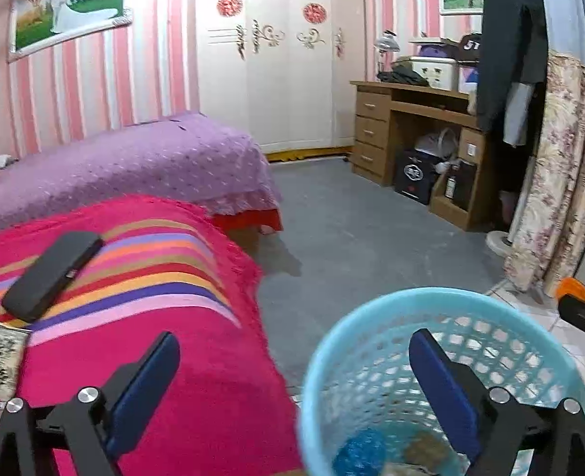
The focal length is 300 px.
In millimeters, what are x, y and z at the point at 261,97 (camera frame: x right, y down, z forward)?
(-255, -1154, 2249)

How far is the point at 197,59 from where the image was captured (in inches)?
74.46

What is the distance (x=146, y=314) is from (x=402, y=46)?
103.17 inches

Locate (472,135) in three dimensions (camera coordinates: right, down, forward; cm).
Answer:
(91.9, -53.5, 126.1)

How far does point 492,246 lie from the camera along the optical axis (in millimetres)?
1251

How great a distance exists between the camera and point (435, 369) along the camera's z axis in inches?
3.27

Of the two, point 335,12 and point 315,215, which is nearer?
point 315,215

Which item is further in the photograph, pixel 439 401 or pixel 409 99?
pixel 409 99

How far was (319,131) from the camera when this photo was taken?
2.59 meters

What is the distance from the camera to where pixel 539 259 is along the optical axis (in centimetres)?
82.9

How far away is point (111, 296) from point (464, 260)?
1.36 m

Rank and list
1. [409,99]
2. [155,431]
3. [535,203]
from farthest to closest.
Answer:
[409,99] → [535,203] → [155,431]

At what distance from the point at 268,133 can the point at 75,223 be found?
7.346 ft

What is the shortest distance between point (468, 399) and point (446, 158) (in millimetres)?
1909

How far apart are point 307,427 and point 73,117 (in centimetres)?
307.4

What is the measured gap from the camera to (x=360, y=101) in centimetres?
199.1

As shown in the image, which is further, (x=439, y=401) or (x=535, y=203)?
(x=535, y=203)

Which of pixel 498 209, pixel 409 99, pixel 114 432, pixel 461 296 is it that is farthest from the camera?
pixel 409 99

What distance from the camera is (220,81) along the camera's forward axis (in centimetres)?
204.3

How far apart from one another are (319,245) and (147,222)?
1011 mm

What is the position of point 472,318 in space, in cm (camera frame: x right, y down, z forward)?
(18.4, 7.9, 25.4)

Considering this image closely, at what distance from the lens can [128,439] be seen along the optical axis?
2.39 inches

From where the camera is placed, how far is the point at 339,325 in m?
0.23
